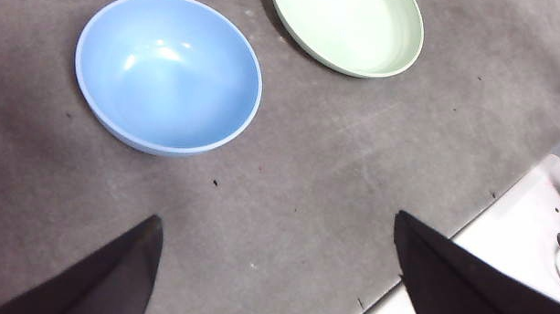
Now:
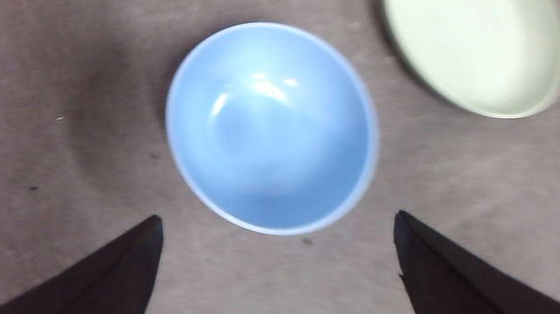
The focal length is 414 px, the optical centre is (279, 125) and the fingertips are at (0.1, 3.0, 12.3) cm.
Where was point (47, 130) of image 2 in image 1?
out of view
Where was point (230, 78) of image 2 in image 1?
[134, 43]
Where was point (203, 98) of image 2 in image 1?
[110, 58]
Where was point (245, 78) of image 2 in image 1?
[147, 44]
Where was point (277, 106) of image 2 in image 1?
[178, 67]
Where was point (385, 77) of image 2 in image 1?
[278, 51]
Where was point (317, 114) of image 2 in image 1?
[212, 73]
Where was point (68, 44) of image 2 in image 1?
out of view
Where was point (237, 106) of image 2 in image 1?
[142, 67]
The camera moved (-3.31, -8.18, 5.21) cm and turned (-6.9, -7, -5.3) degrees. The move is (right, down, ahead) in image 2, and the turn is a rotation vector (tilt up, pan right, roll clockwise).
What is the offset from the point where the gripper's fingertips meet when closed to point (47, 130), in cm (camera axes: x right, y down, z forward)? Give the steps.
Match in image 1: out of view, so can't triangulate
Depth by eye ≈ 26.8 cm
Right of the camera = (x − centre x) × depth ÷ focal length = (47 − 279) × 26.8 ÷ 414 = -15.0 cm
Down from the camera = (y − centre y) × depth ÷ focal length = (130 − 125) × 26.8 ÷ 414 = 0.3 cm
Offset = (right, down, depth) − fingertips = (-15.0, 0.3, 26.8) − (0.1, 3.0, 12.3) = (-15.1, -2.7, 14.5) cm
Is that point where the fingertips would close? no
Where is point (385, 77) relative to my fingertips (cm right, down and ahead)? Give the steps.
Match in image 1: (278, 51)
Lens distortion: small
Corrected for the turn = (278, 51) rotated by (6.9, 7, 5.3) degrees = (339, 0)
Disparity in y = 0 − 77 = -77 px
Pixels from centre = 0 − 125 = -125 px
Depth = (focal length × move down − pixels from centre × move ahead) ÷ disparity = (414 × (-8.18) − (-125) × 5.21) ÷ (-77) = (-3386.52 − (-651.25)) ÷ (-77) = -2735.27 ÷ (-77) = 35.5 cm
Right of the camera = (x − centre x) × depth ÷ focal length = (385 − 279) × 35.5 ÷ 414 = 9.1 cm
Down from the camera = (y − centre y) × depth ÷ focal length = (77 − 125) × 35.5 ÷ 414 = -4.1 cm
Offset = (right, down, depth) − fingertips = (9.1, -4.1, 35.5) − (0.1, 3.0, 12.3) = (9.0, -7.1, 23.2) cm
Is that point where the fingertips would close? no
